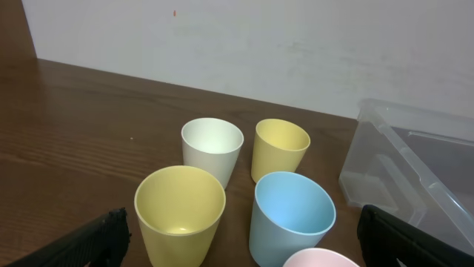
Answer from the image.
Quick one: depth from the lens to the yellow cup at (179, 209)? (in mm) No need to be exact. 257 mm.
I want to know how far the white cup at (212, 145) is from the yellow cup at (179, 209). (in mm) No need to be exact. 112 mm.
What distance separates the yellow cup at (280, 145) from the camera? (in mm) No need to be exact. 362 mm.
